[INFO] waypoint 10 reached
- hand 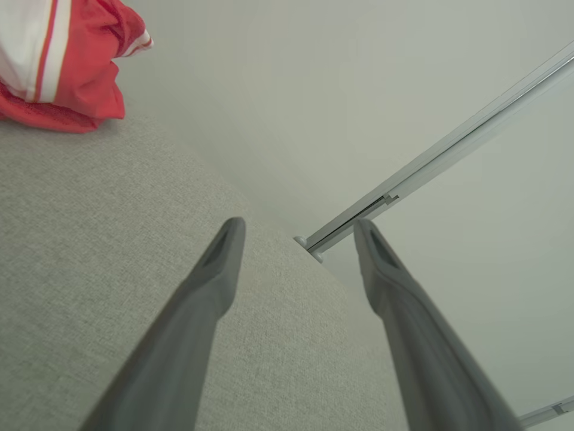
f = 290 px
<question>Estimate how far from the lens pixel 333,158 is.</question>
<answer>~69.0 cm.</answer>
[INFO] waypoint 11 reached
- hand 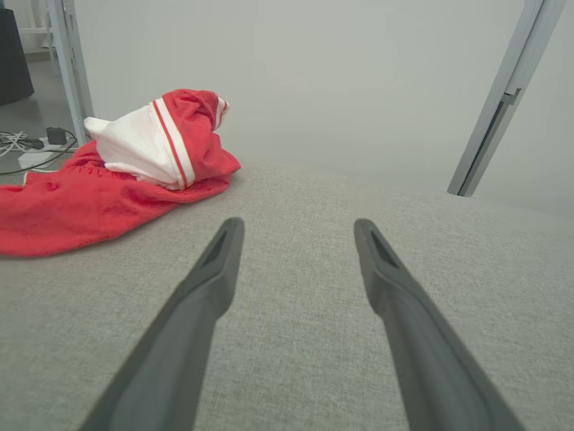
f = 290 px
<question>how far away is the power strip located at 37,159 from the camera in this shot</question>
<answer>~114.0 cm.</answer>
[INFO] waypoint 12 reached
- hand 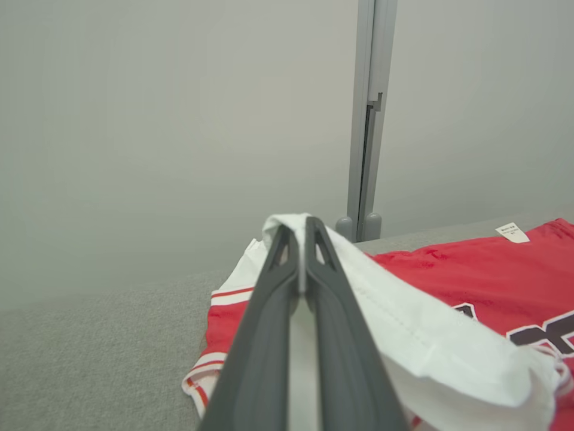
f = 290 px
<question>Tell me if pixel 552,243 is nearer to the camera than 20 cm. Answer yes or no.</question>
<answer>No.</answer>
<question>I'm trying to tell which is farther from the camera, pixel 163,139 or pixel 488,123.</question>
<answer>Pixel 488,123.</answer>
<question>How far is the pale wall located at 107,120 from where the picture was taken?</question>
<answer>~48.4 cm.</answer>
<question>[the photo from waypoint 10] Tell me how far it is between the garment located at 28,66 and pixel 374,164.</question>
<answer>~62.0 cm.</answer>
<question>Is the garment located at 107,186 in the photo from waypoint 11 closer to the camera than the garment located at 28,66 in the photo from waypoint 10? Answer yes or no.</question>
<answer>No.</answer>
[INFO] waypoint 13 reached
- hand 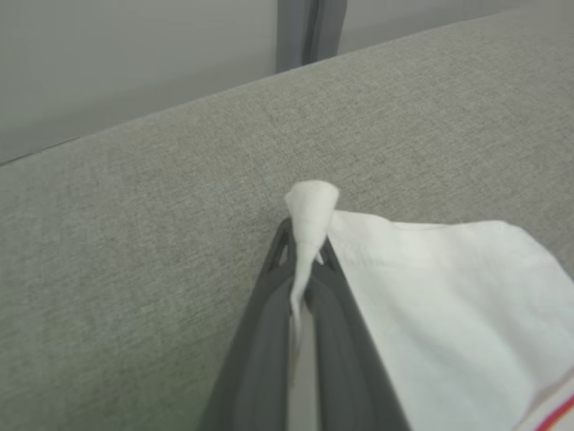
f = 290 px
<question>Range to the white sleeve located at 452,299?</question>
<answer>~11.2 cm.</answer>
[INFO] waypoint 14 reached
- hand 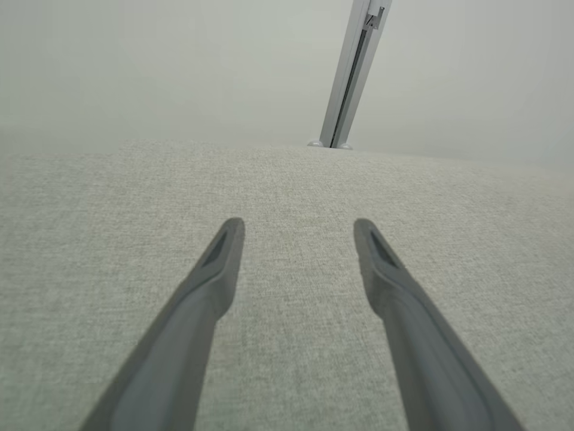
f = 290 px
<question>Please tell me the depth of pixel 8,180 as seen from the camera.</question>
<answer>~20.0 cm.</answer>
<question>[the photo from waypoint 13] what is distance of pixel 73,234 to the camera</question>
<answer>~13.6 cm.</answer>
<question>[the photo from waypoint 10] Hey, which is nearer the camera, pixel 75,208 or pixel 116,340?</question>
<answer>Pixel 116,340.</answer>
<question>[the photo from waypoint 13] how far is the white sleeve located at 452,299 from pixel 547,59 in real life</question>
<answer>~18.3 cm.</answer>
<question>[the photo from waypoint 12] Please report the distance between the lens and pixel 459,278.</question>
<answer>~28.0 cm.</answer>
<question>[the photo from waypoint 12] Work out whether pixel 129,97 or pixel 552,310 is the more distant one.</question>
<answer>Pixel 129,97.</answer>
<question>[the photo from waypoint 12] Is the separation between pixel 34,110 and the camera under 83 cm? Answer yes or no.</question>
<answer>Yes.</answer>
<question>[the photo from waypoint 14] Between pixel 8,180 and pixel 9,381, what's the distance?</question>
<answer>~15.0 cm.</answer>
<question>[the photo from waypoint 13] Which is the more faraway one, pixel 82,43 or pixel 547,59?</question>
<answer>Pixel 82,43.</answer>
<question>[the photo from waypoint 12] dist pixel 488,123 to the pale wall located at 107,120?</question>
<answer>~74.8 cm.</answer>
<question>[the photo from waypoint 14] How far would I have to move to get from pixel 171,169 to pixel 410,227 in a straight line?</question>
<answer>~19.1 cm.</answer>
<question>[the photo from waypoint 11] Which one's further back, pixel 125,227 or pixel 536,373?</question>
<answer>Pixel 125,227.</answer>
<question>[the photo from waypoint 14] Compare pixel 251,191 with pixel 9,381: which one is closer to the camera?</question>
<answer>Pixel 9,381.</answer>
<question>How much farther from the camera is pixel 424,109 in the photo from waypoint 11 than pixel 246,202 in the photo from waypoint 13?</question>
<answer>49.2 cm.</answer>
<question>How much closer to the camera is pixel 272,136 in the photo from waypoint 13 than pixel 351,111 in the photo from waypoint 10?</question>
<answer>48.1 cm.</answer>
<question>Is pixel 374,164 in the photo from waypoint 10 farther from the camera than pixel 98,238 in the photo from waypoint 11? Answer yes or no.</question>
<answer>Yes.</answer>
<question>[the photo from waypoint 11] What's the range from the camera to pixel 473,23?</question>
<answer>~52.3 cm.</answer>
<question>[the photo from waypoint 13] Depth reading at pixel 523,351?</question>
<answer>~10.3 cm.</answer>
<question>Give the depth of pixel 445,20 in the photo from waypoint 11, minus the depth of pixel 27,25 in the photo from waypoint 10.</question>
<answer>32.6 cm.</answer>
